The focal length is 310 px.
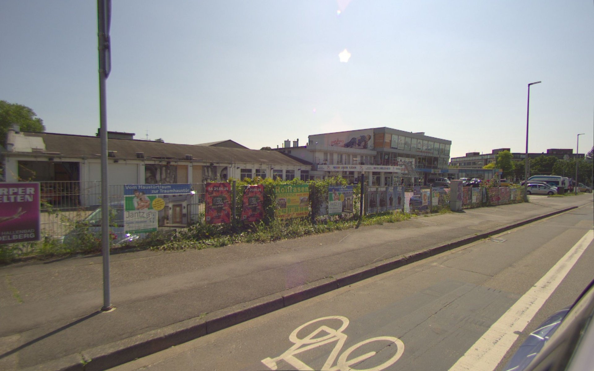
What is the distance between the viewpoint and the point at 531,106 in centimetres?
2419

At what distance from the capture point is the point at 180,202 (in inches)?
236

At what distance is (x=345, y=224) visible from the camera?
27.7 feet

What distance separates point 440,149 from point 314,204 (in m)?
71.7

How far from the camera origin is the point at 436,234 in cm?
793

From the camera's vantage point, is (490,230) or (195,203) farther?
(490,230)

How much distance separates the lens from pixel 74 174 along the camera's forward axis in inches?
820

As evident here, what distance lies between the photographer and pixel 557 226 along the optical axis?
1135 cm

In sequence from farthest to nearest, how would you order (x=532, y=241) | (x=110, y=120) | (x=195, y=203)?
(x=532, y=241)
(x=195, y=203)
(x=110, y=120)

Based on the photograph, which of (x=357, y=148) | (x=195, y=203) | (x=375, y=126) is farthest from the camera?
(x=375, y=126)

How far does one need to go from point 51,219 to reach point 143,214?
50.9 inches

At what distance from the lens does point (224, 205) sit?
260 inches

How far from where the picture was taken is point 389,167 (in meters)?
44.8

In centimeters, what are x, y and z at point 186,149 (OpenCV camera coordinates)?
(-1337, -394, 3851)

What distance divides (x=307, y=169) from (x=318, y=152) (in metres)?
3.44

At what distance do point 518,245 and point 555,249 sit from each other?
699 millimetres

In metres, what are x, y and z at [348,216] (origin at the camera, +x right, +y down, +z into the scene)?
(1.67, 1.01, 9.33)

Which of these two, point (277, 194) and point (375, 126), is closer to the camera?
point (277, 194)

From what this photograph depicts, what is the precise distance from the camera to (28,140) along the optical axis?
1112 inches

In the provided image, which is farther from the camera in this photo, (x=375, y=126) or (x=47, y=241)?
(x=375, y=126)

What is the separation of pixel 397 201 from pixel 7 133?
113 ft

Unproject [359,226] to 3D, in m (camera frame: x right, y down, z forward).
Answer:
(1.84, 1.18, 8.56)

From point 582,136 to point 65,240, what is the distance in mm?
63636
